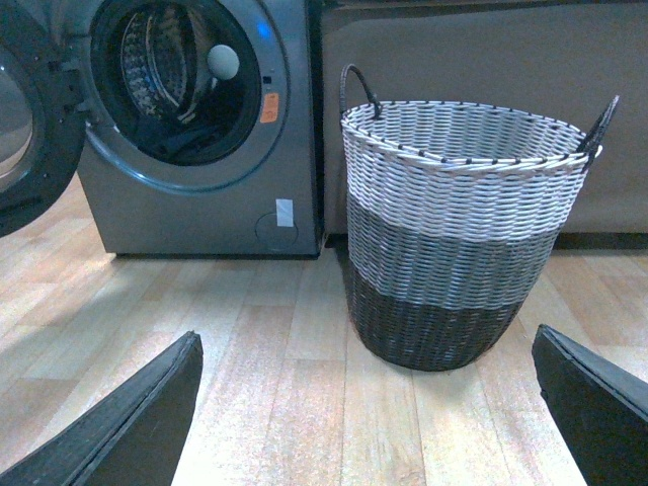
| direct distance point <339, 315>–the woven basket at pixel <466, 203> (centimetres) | 44.5 |
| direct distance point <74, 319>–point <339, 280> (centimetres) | 64.1 |
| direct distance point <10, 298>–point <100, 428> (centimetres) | 122.2 |
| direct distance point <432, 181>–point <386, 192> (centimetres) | 8.2 |
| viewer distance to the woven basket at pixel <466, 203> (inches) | 22.8 |
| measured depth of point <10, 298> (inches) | 40.1 |
